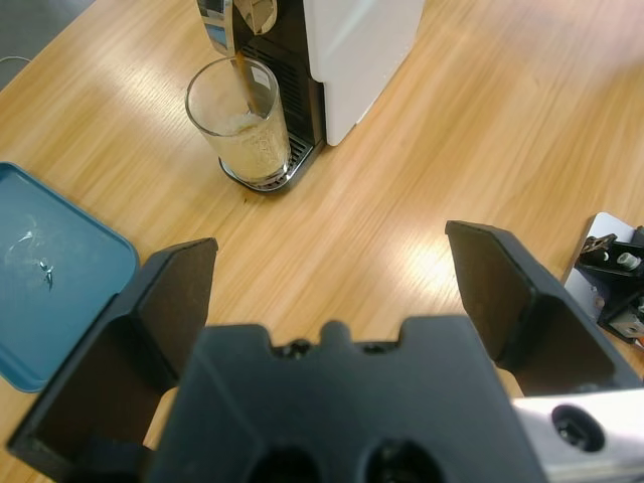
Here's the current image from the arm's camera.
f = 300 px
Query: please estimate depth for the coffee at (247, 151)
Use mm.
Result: It's 239 mm away.
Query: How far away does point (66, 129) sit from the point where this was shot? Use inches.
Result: The depth is 13.7 in.
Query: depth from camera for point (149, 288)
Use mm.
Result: Somewhere near 79 mm.
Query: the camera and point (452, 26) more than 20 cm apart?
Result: Yes.
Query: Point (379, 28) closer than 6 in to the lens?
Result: No.
